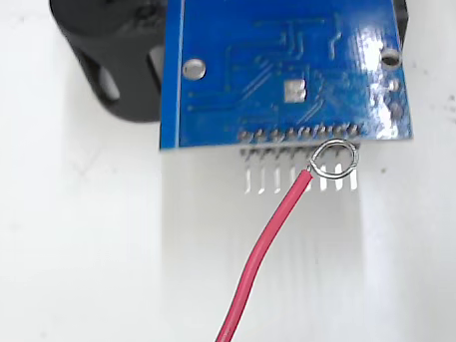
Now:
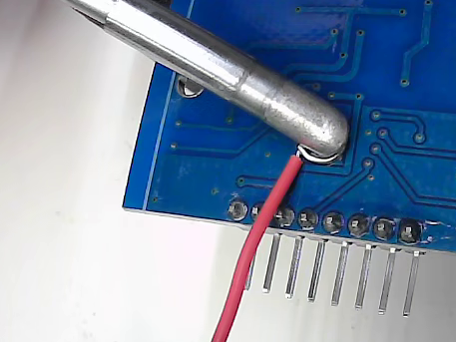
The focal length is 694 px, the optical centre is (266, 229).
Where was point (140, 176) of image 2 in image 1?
[170, 128]
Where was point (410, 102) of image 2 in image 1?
[337, 66]
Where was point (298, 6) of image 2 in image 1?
[256, 22]
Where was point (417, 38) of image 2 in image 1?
[334, 33]
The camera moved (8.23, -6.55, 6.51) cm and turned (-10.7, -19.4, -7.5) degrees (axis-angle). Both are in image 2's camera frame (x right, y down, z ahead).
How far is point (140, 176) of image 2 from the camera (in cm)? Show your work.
In image 1: (170, 128)
Lens distortion: small
Without the rotation = (170, 128) rotated by (10.7, 19.4, 7.5) degrees = (433, -10)
Disparity in x = 433 - 140 = 293 px
Pixels from centre = 433 - 266 = 167 px
Depth = (focal length · move right - pixels from centre · move ahead) / disparity = (694 · 8.23 - 167 · 6.51) / 293 = (5711.62 - 1087.17) / 293 = 4624.45 / 293 = 15.8 cm
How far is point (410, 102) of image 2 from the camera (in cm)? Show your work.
In image 1: (337, 66)
Lens distortion: too large to triangulate
Depth by eye ≈ 13.8 cm
